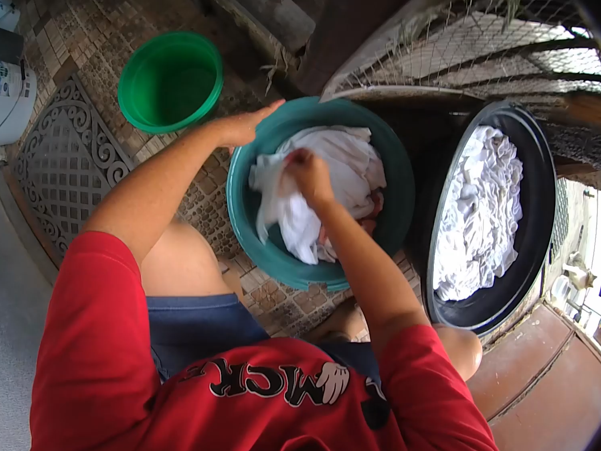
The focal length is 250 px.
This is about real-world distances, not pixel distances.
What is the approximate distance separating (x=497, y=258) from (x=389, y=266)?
53.7 centimetres

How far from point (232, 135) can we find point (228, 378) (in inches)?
11.64

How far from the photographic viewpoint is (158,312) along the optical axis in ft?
0.82

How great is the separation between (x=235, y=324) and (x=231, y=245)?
0.861 feet

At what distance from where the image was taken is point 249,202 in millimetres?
500

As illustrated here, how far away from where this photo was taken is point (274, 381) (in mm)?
195

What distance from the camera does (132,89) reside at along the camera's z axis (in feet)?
1.07

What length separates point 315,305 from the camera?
64.2cm

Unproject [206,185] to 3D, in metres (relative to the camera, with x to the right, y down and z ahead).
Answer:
(-0.208, -0.091, 0.516)

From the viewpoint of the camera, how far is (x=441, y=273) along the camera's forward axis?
0.53 metres

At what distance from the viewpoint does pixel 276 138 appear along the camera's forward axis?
49.5cm

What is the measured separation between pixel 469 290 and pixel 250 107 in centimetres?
72.9

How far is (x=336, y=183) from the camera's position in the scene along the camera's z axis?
51.6cm

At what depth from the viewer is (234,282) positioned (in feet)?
1.84

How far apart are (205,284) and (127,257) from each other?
0.427ft

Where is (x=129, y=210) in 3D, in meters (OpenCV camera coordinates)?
(-0.151, -0.015, 0.180)

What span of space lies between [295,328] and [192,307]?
435mm

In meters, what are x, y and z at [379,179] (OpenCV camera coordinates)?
(0.178, -0.102, 0.523)
